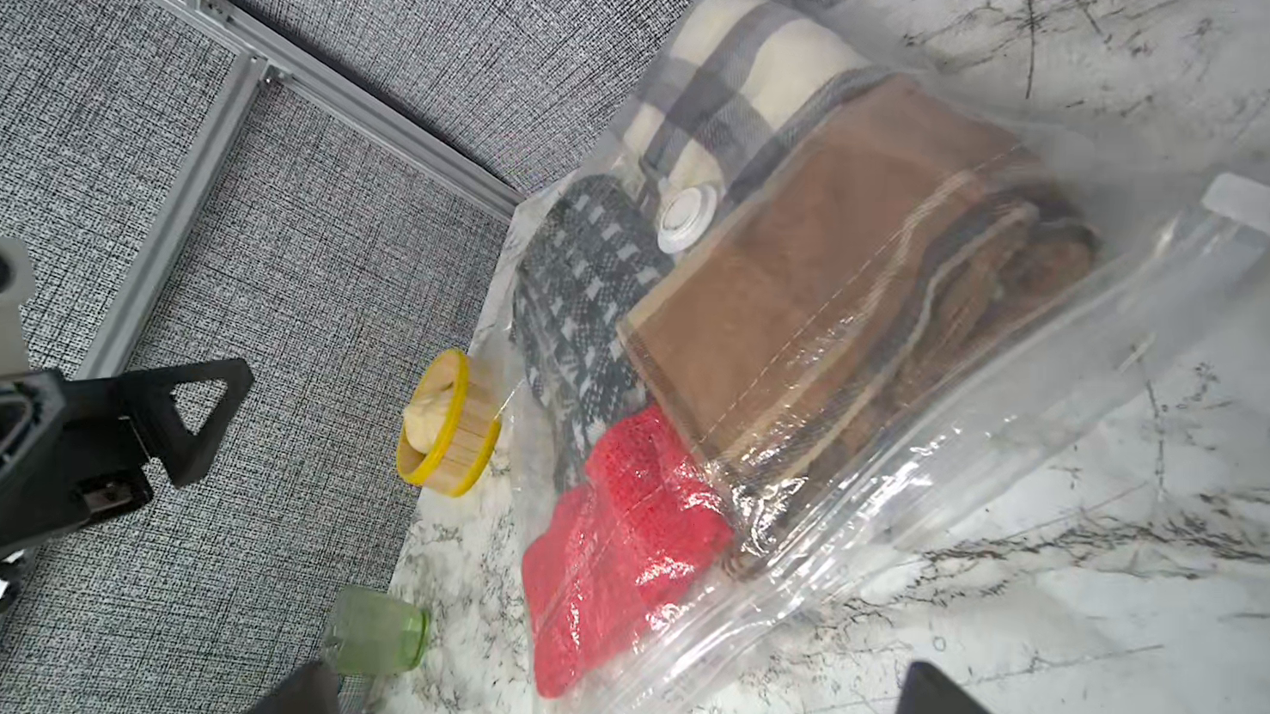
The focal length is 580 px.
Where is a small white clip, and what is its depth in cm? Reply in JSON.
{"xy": [1261, 205], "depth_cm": 22.0}
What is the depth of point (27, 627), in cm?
61.6
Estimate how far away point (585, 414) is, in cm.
42.3
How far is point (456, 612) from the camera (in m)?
0.619
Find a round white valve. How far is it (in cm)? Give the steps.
Location: (685, 217)
Edge pixels: (670, 253), (700, 184)
Apparent span = sqrt((700 - 670)^2 + (253 - 184)^2) = 75 px
Physical span ≈ 5.1 cm
Depth = focal length * physical span / apparent span = 580 * 5.1 / 75 = 39.4 cm
